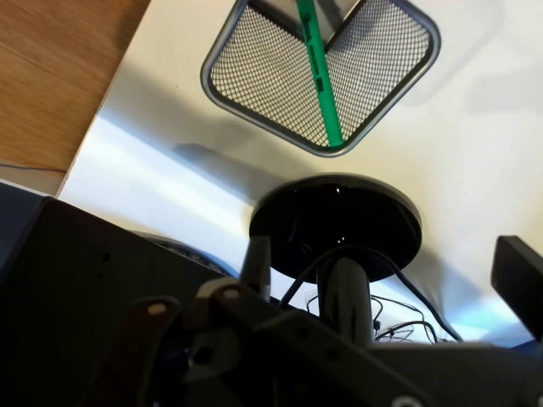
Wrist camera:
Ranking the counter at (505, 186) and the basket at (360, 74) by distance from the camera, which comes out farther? the counter
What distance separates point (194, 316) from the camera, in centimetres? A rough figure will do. 12 cm
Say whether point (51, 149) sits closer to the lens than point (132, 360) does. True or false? false
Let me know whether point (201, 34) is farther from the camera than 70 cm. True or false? false
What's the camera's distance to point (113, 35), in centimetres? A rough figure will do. 111 cm
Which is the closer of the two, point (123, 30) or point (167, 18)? point (167, 18)
